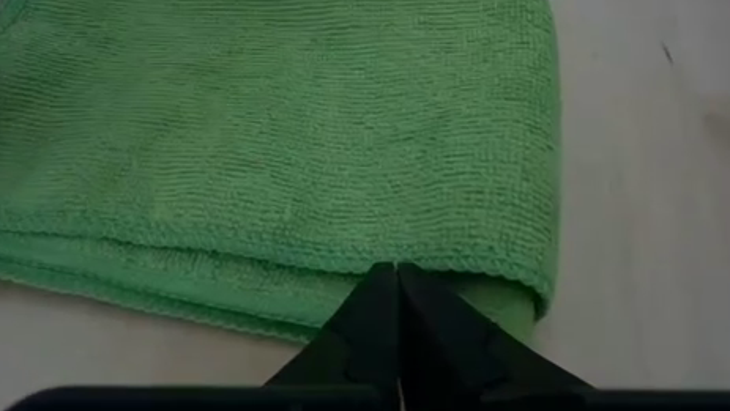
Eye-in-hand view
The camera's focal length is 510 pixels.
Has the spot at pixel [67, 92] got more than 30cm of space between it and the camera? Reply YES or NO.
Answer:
NO
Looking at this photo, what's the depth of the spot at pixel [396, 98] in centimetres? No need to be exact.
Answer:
14
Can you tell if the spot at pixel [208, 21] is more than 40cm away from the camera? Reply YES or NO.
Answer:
NO
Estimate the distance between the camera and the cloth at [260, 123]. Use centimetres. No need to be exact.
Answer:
15
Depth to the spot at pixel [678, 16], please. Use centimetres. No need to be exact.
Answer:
18
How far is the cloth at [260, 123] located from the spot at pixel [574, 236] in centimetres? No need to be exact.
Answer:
9
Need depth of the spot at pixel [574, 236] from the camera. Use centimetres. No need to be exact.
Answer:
13
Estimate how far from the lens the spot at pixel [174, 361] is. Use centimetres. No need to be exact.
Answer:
12
